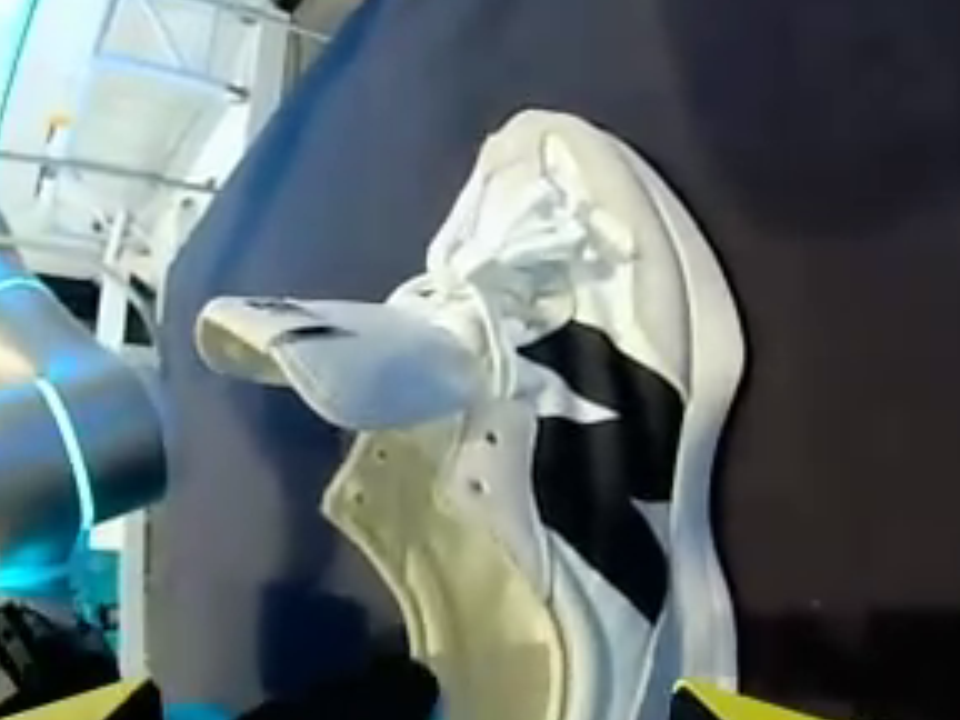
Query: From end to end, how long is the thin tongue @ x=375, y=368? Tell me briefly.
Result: Roughly 8.3 cm at its longest.
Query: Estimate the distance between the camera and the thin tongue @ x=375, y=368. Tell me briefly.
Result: Depth: 18.8 cm.
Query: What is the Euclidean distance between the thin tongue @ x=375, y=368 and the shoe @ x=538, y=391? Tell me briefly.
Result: About 5.8 cm.
